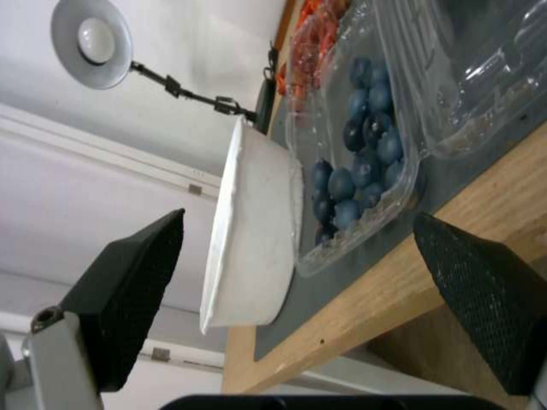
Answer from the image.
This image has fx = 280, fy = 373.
The scene depth at the surface at 480,212 is 4.8 inches.
The surface at 147,200 lies at roughly 36.9 inches from the camera.
Of the pair the surface at 519,135 and the surface at 103,282, the one farther out is the surface at 519,135.
Relative to the camera, the surface at 54,174 sits at a depth of 35.7 inches.
The surface at 49,64 is at a depth of 34.6 inches.
The surface at 474,191 lies at roughly 5.0 inches from the camera.
The straight-line distance between the surface at 54,174 and the surface at 103,282 is 42.4 inches.
